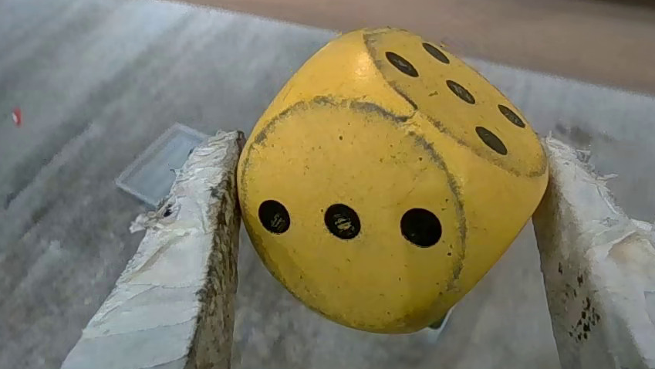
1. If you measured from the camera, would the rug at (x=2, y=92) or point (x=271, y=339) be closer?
It looks like point (x=271, y=339) is nearer.
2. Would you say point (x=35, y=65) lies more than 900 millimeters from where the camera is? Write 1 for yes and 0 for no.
1
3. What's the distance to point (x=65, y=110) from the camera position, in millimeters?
Estimated at 1156 millimeters.
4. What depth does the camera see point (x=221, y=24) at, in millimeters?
About 1302 millimeters from the camera.
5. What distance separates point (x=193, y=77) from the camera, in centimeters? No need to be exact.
It's about 117 centimeters away.
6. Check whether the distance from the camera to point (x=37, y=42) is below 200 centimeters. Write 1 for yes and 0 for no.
1
